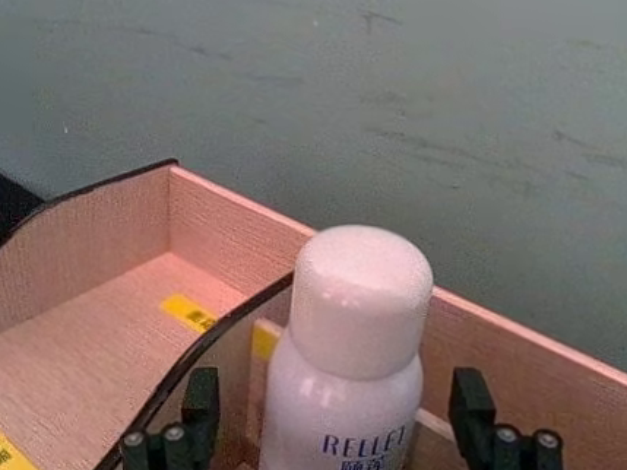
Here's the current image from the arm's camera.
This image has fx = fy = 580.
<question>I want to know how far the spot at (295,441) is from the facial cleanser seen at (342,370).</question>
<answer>Straight line: 2.9 cm.</answer>
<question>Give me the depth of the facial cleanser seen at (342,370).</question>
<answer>Estimated at 14.5 cm.</answer>
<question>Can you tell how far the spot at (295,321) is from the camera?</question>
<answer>It's about 15.3 cm away.</answer>
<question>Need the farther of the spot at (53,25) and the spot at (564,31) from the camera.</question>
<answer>The spot at (53,25), it's more distant.</answer>
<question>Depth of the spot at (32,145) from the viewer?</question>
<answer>Close to 52.5 cm.</answer>
